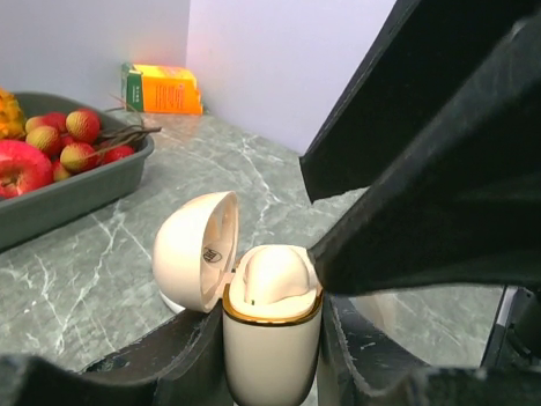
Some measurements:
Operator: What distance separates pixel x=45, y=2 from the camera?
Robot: 0.709 m or so.
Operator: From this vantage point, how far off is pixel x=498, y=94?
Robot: That's 0.064 m.
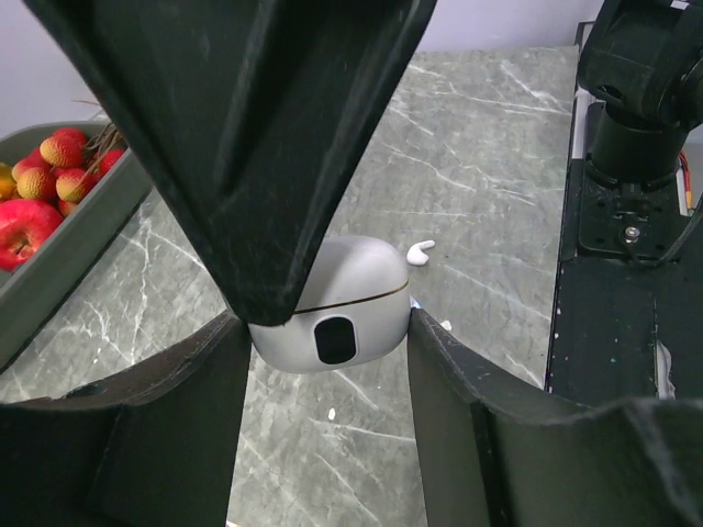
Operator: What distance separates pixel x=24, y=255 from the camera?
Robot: 0.428 m or so.
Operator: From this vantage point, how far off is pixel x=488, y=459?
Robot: That's 0.065 m.
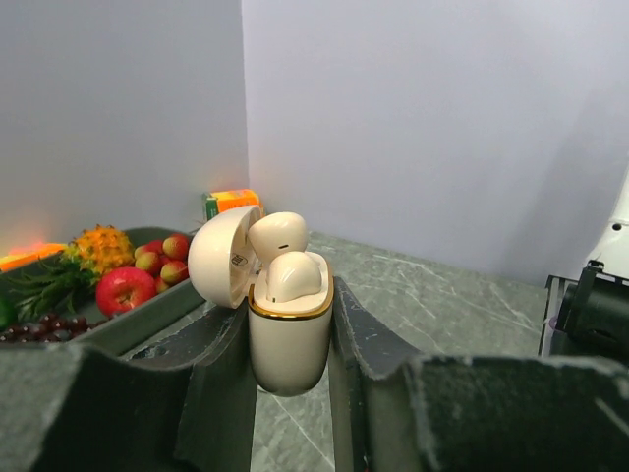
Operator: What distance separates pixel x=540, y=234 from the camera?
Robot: 0.670 m or so.
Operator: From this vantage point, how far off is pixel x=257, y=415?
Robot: That's 0.403 m.
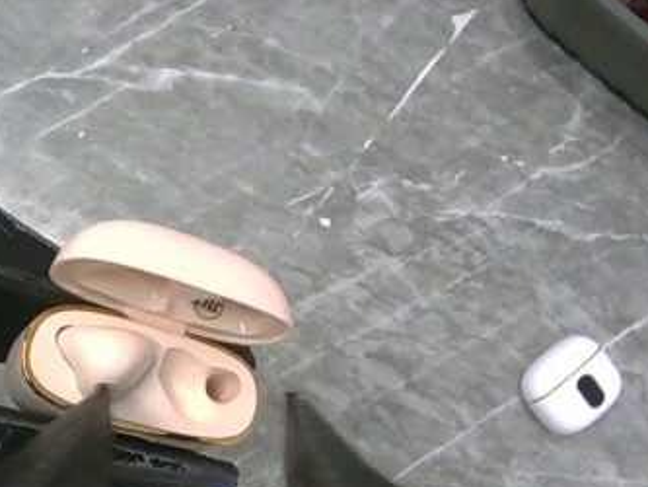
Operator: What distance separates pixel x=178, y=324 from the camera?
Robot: 0.162 m or so.
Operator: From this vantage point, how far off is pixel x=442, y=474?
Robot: That's 0.415 m.
